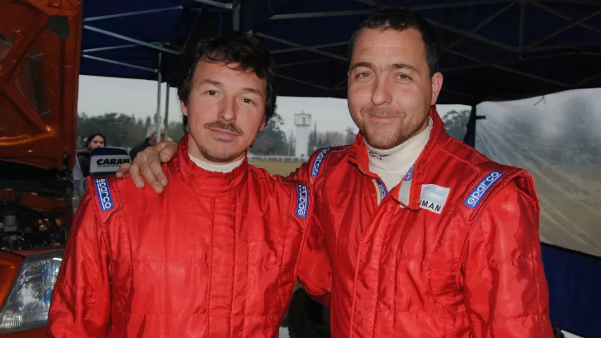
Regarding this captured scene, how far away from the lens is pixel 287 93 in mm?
7473

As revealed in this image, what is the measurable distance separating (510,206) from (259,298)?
2.81 feet

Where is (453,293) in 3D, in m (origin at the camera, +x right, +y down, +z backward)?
(0.48, 0.40, -1.37)

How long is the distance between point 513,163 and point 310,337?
12.2 feet

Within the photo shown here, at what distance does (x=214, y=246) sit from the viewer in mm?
1492

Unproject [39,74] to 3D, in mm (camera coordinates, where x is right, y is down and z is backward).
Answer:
(-1436, -521, -2387)

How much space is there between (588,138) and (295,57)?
400 centimetres

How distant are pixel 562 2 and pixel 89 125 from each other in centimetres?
1024

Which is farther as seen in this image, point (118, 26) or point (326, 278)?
point (118, 26)

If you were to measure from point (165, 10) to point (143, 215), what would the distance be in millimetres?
4843

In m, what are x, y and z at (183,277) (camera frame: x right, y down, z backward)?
(-0.39, 0.36, -1.46)

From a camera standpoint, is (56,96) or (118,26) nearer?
(56,96)

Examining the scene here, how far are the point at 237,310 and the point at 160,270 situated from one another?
11.5 inches

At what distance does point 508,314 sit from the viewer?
1220 millimetres

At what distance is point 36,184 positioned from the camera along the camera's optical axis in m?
2.84

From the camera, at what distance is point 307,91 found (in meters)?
7.50

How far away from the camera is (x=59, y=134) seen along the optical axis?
2.61 m

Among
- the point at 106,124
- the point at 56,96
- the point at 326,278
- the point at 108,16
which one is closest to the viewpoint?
the point at 326,278

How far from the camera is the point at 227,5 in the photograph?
4.18 meters

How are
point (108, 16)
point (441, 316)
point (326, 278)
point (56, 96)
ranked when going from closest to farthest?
1. point (441, 316)
2. point (326, 278)
3. point (56, 96)
4. point (108, 16)

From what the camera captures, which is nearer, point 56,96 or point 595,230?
point 56,96

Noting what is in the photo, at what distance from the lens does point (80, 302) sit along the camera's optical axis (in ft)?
4.52

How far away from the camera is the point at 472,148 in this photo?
1.52 m
